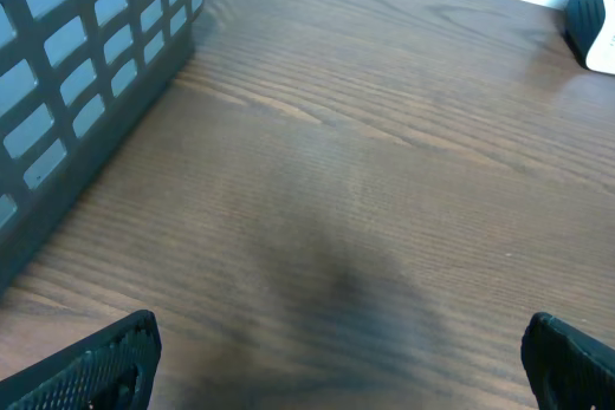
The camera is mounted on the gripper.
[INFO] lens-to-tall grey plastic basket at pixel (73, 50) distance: 17cm
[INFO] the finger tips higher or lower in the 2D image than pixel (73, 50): lower
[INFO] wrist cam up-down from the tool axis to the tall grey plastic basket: 6cm up
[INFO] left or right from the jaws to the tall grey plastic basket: left
